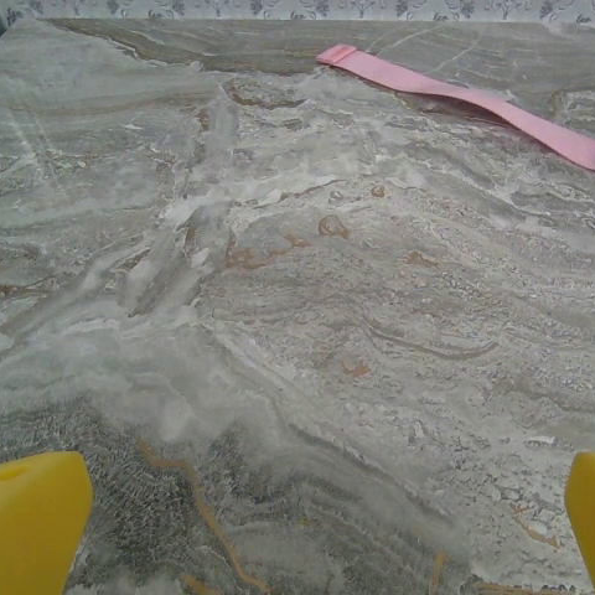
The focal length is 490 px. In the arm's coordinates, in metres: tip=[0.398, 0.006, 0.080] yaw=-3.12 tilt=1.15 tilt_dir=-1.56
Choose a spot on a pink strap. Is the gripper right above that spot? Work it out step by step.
Pink strap: at (512, 118)
Spot straight below the gripper: (324, 558)
Offset right in the picture ≈ 0.108 m
Offset up in the picture ≈ 0.225 m
Picture right, in the arm's axes = (cos(yaw), sin(yaw)) = (cos(-3.12), sin(-3.12)) = (-1.000, -0.022)
Picture up, in the arm's axes = (-sin(yaw), cos(yaw)) = (0.022, -1.000)
Move = offset right × picture right + offset up × picture up = 0.108 × (-1.000, -0.022) + 0.225 × (0.022, -1.000) = (-0.103, -0.227) m
New position = tip + move = (0.398, 0.006) + (-0.103, -0.227) = (0.295, -0.221) m
Distance to move = √((-0.103)² + (-0.227)²) = 0.249 m
Lined up (within 0.02 m)? 0.249 ≥ 0.02, so no
